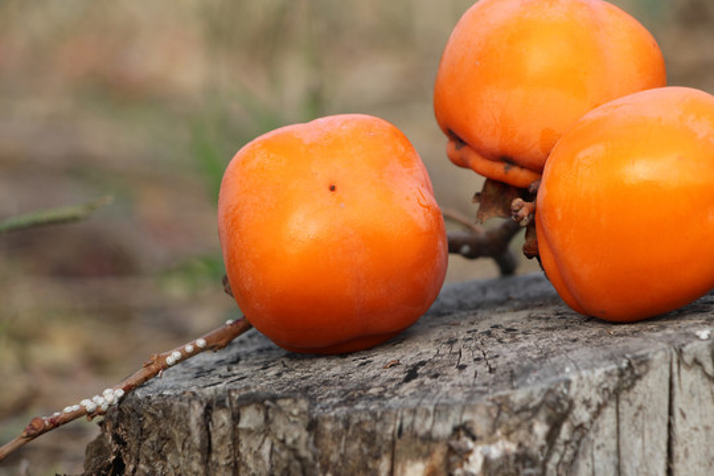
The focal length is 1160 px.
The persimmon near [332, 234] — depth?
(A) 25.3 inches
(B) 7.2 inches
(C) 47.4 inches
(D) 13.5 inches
D
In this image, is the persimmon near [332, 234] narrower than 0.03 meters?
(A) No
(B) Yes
A
